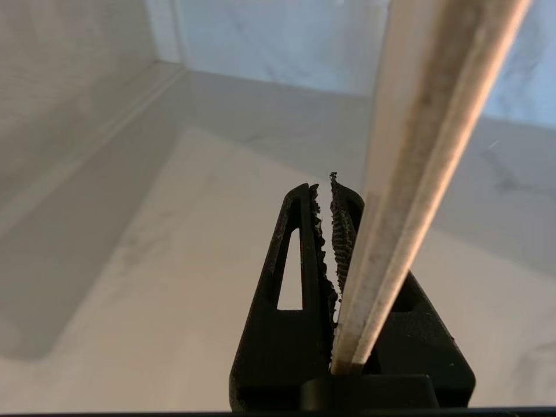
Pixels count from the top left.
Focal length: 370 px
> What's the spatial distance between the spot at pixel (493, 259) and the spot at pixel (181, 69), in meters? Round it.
Somewhere around 0.54 m.
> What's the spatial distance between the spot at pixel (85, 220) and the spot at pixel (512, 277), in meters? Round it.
Somewhere around 0.42 m.
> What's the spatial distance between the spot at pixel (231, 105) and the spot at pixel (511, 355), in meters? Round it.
Somewhere around 0.45 m.
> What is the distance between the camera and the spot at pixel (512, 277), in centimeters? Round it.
Maybe 33 cm.
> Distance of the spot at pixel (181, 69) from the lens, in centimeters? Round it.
That's 62 cm.
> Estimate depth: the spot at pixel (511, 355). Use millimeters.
The depth is 278 mm.
